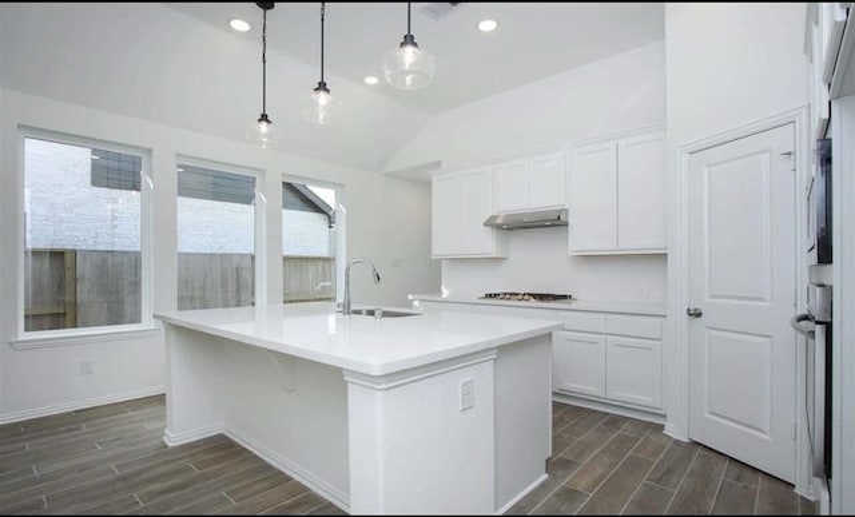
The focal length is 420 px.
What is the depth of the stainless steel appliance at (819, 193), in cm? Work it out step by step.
Opposite edges: (820, 138), (821, 264)
Actual size: about 36.3 cm
Apparent size = sqrt((821 - 820)^2 + (264 - 138)^2) = 126 px
Distance = focal length * actual size / apparent size = 420 * 36.3 / 126 = 121.0 cm
